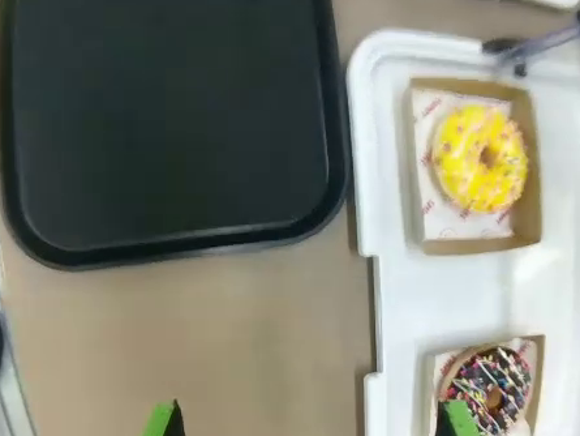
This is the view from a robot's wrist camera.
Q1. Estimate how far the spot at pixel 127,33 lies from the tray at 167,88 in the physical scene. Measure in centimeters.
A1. 5.7 centimeters

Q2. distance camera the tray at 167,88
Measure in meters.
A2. 0.342 meters

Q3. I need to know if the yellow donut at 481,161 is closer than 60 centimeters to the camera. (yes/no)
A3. yes

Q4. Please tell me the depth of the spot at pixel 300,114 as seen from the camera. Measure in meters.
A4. 0.365 meters

